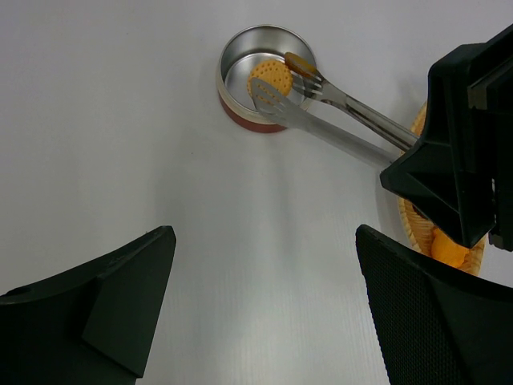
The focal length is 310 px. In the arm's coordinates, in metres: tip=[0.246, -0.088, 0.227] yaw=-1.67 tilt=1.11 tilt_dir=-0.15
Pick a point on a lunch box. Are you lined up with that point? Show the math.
Lunch box: pixel (240, 119)
Spot straight below the gripper: (245, 252)
Gap right in the picture ≈ -0.008 m
Gap up in the picture ≈ 0.148 m
Picture right, in the arm's axes = (cos(yaw), sin(yaw)) = (cos(-1.67), sin(-1.67)) = (-0.099, -0.995)
Picture up, in the arm's axes = (-sin(yaw), cos(yaw)) = (0.995, -0.099)
Move = gap right × picture right + gap up × picture up = -0.008 × (-0.099, -0.995) + 0.148 × (0.995, -0.099) = (0.148, -0.007) m
Target = tip + move = (0.246, -0.088) + (0.148, -0.007) = (0.394, -0.095) m
Length of the move = √(0.148² + (-0.007)²) = 0.148 m
Lined up (within 0.02 m)? 0.148 ≥ 0.02, so no
